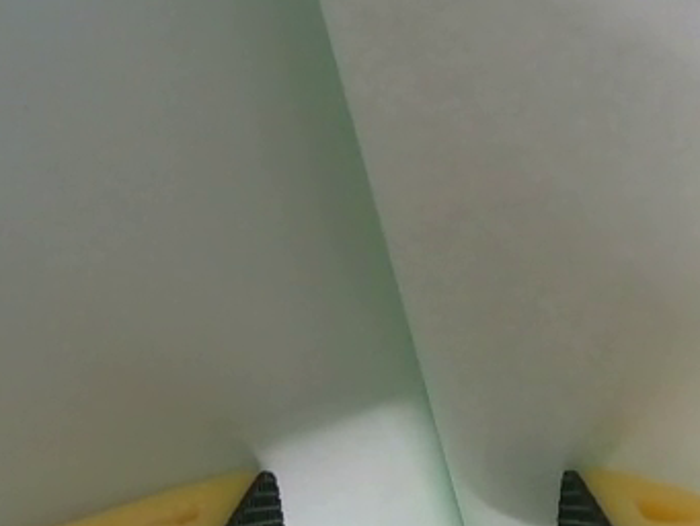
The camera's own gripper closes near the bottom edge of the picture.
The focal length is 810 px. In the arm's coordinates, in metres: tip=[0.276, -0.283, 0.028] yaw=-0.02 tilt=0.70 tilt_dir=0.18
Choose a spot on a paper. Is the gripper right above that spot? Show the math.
Paper: pixel (637, 266)
Spot straight below the gripper: (358, 465)
Gap right in the picture ≈ 0.032 m
Gap up in the picture ≈ 0.025 m
Picture right, in the arm's axes = (cos(yaw), sin(yaw)) = (cos(-0.02), sin(-0.02)) = (1.000, -0.020)
Picture up, in the arm's axes = (-sin(yaw), cos(yaw)) = (0.020, 1.000)
Move = gap right × picture right + gap up × picture up = 0.032 × (1.000, -0.020) + 0.025 × (0.020, 1.000) = (0.033, 0.024) m
New position = tip + move = (0.276, -0.283) + (0.033, 0.024) = (0.309, -0.259) m
Distance to move = √(0.033² + 0.024²) = 0.041 m
Lined up (within 0.02 m)? 0.041 ≥ 0.02, so no
